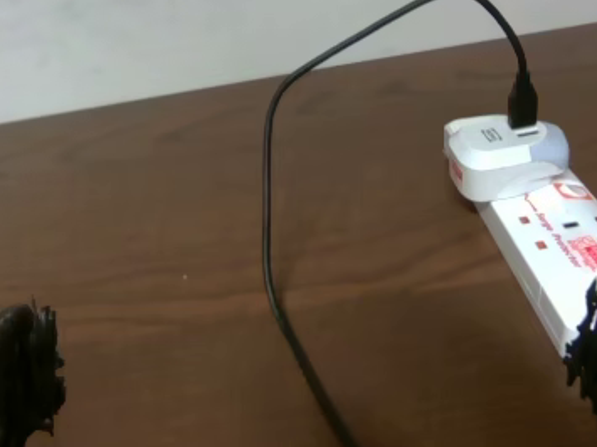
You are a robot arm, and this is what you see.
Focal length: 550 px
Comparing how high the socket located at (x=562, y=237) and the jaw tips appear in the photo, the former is higher.
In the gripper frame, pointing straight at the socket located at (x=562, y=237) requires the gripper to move down.
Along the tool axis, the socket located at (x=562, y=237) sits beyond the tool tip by 7.3 inches.
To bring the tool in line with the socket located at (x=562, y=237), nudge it right.
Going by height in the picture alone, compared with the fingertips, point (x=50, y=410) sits lower.
